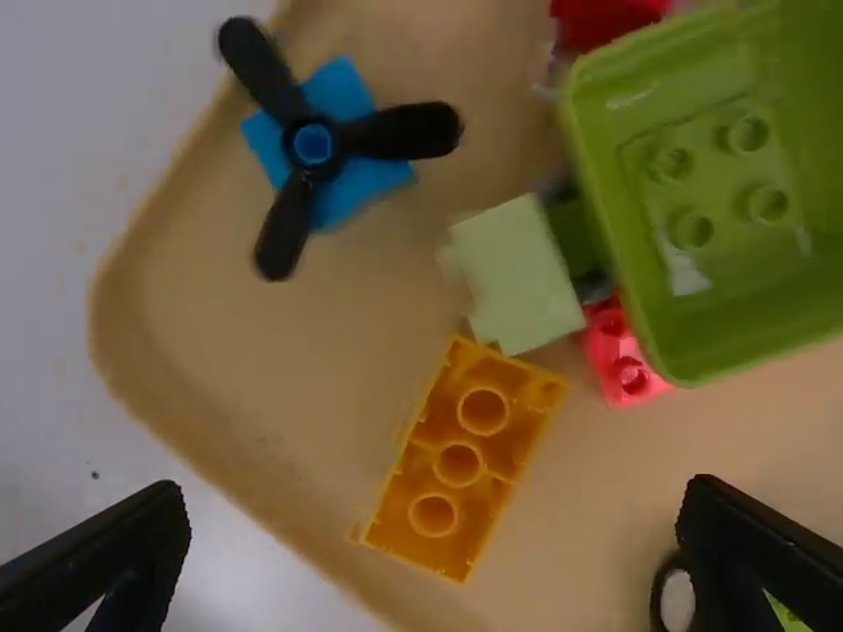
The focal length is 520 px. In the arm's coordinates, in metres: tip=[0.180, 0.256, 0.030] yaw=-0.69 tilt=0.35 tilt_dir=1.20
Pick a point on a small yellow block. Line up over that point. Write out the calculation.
Small yellow block: pixel (490, 404)
Going straight down, the gripper lands at: (452, 432)
Gap right in the image ~ 0.009 m
Gap up in the image ~ 0.008 m
Image right, in the arm's axes = (cos(yaw), sin(yaw)) = (cos(-0.69), sin(-0.69)) = (0.771, -0.637)
Image up, in the arm's axes = (-sin(yaw), cos(yaw)) = (0.637, 0.771)
Move = gap right * image right + gap up * image up = 0.009 * (0.771, -0.637) + 0.008 * (0.637, 0.771) = (0.012, 0.000) m
Target = tip + move = (0.180, 0.256) + (0.012, 0.000) = (0.192, 0.256) m
Distance to move = sqrt(0.012**2 + 0.000**2) = 0.012 m
Already lined up (within 0.02 m)? 0.012 < 0.02, so yes
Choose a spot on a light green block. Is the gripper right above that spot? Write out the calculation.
Light green block: pixel (505, 253)
Going straight down, the gripper lands at: (452, 432)
Gap right in the image ~ 0.013 m
Gap up in the image ~ 0.047 m
Image right, in the arm's axes = (cos(yaw), sin(yaw)) = (cos(-0.69), sin(-0.69)) = (0.771, -0.637)
Image up, in the arm's axes = (-sin(yaw), cos(yaw)) = (0.637, 0.771)
Move = gap right * image right + gap up * image up = 0.013 * (0.771, -0.637) + 0.047 * (0.637, 0.771) = (0.040, 0.028) m
Target = tip + move = (0.180, 0.256) + (0.040, 0.028) = (0.220, 0.284) m
Distance to move = sqrt(0.040**2 + 0.028**2) = 0.049 m
Lined up (within 0.02 m)? 0.049 >= 0.02, so no
